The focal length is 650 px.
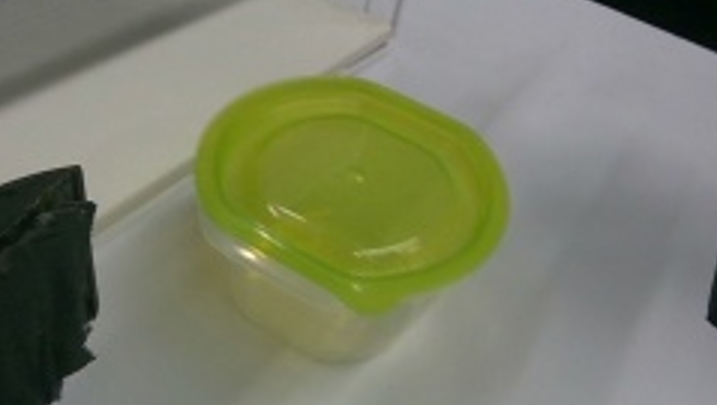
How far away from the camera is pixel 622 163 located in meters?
0.362

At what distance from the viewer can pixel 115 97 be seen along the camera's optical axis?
0.975 feet

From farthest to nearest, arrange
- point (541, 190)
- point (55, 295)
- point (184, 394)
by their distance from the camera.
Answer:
point (541, 190) → point (184, 394) → point (55, 295)

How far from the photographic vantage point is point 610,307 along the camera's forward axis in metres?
0.283

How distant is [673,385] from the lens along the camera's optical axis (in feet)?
0.853

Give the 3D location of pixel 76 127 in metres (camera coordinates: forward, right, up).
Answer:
(0.278, -0.122, 0.033)

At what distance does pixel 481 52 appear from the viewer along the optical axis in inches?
16.68

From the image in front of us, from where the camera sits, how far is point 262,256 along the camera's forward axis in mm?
186

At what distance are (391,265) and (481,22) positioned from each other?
0.303m

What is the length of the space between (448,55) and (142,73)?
19.3 centimetres

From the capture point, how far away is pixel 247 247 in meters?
0.188

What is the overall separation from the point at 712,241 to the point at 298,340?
0.720 ft

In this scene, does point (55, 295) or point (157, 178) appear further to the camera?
point (157, 178)

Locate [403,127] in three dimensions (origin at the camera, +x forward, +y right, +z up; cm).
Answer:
(24.7, 1.7, 2.9)

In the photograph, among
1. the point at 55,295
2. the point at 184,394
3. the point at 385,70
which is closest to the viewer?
the point at 55,295

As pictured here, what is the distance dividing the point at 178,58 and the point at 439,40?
0.176 m

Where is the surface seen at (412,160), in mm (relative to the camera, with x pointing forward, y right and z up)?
(241, 20, 16)

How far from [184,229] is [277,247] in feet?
0.306

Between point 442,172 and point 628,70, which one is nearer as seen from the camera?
point 442,172

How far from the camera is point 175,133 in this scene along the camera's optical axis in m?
0.289

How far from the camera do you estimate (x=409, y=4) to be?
45.3 cm

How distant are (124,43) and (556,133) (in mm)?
241

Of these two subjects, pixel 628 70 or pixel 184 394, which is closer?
pixel 184 394
